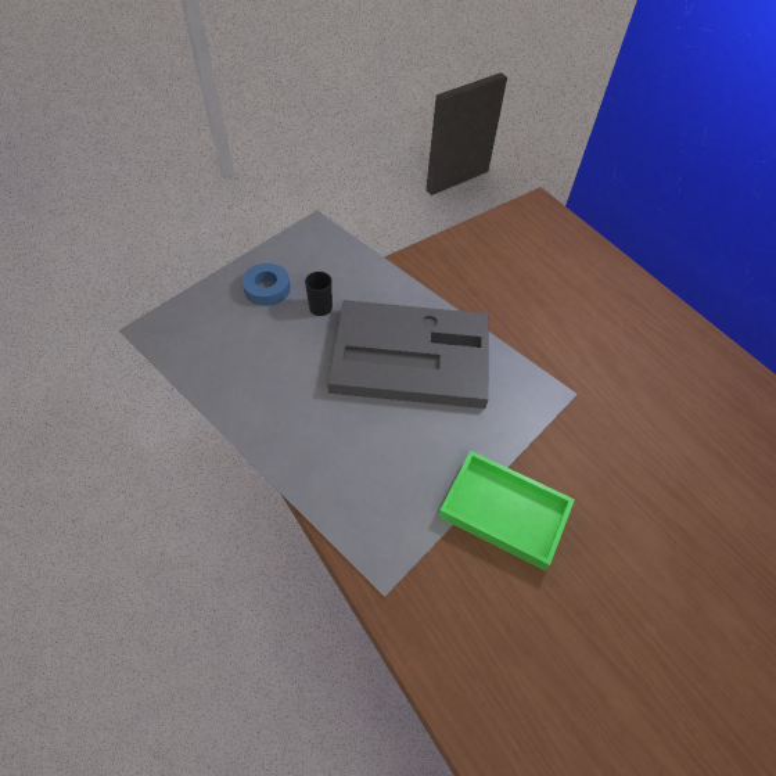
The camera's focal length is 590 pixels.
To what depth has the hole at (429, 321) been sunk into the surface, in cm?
0.6
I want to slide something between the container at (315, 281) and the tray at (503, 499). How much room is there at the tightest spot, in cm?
28.8
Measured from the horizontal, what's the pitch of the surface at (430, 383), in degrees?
0
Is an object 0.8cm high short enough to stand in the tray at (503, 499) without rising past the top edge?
yes
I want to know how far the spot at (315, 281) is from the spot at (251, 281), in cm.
9.5
